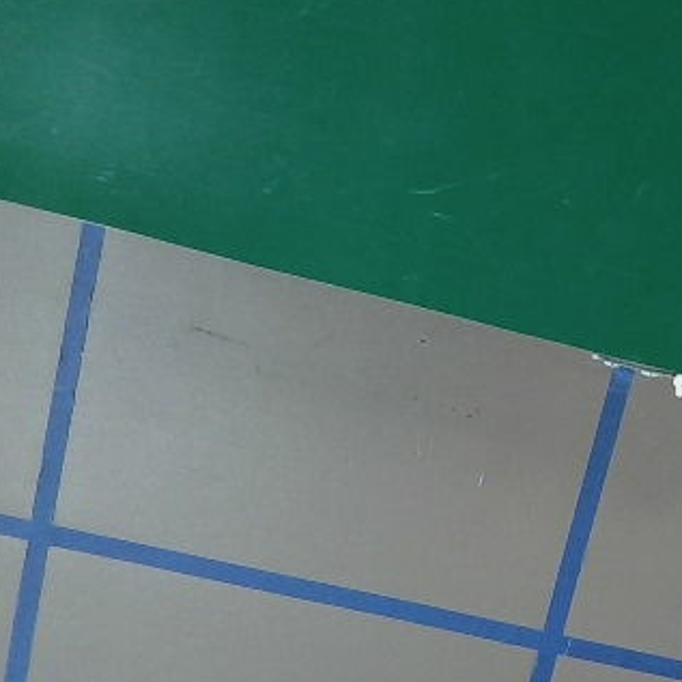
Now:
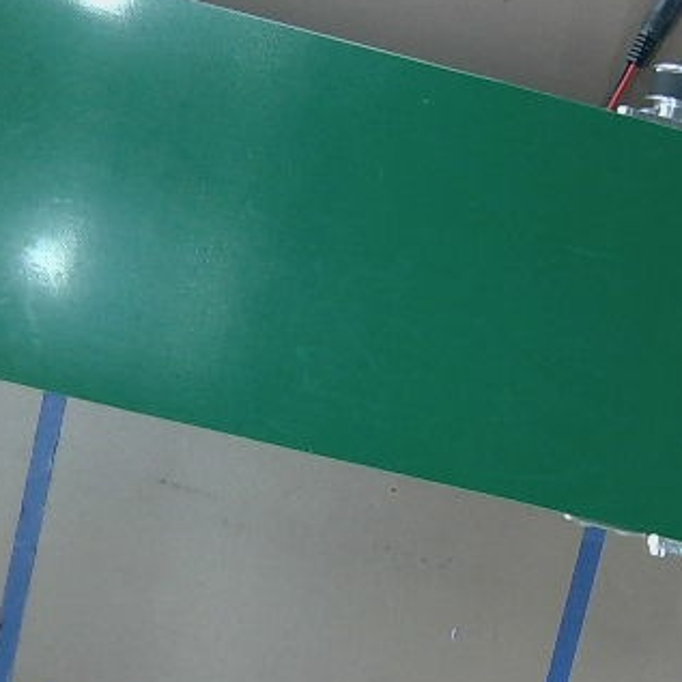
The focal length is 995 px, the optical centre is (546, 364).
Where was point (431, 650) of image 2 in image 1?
[459, 497]
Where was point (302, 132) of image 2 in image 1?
out of view
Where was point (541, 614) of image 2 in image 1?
[566, 464]
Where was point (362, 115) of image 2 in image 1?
out of view
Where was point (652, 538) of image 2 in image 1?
[678, 379]
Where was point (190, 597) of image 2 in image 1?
[226, 441]
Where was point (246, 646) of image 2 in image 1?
[280, 490]
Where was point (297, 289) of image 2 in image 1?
[333, 123]
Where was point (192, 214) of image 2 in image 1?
[228, 45]
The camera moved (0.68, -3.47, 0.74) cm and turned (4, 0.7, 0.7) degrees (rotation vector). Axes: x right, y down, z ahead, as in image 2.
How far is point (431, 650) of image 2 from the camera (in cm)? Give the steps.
Same point in image 1: (459, 497)
Lens distortion: small
With the camera's turn undone = (459, 497) rotated by (-4, -0.7, -0.7) degrees = (448, 570)
Parallax in y = 570 − 650 = -80 px
Pixels from centre = 570 − 364 = 206 px
Depth = (focal length × move down − pixels from centre × move ahead) ÷ parallax = (995 × (-3.47) − 206 × 0.74) ÷ (-80) = (-3452.65 − 152.44) ÷ (-80) = -3605.09 ÷ (-80) = 45.1 cm
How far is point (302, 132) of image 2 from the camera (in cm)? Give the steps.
Same point in image 1: out of view, so can't triangulate
Depth by eye ≈ 36.1 cm
